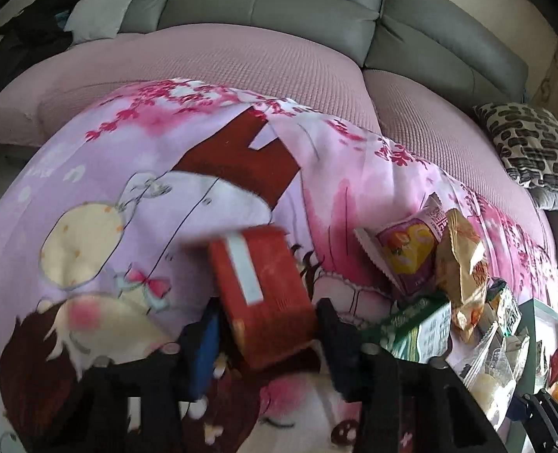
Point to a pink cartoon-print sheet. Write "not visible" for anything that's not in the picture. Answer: (113, 193)
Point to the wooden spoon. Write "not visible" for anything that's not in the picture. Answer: not visible
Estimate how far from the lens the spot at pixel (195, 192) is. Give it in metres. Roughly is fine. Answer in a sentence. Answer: The distance between the camera and the spot at pixel (195, 192) comes out to 0.15 metres.
